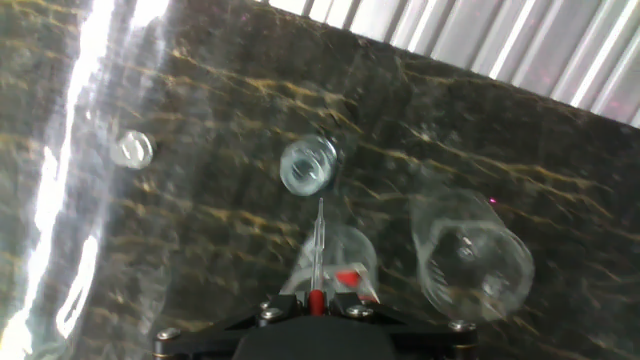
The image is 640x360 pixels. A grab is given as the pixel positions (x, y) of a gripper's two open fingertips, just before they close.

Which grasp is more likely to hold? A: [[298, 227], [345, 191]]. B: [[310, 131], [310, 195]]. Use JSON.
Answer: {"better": "B", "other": "misses"}

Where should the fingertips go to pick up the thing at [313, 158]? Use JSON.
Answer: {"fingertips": [[276, 148], [338, 182]]}

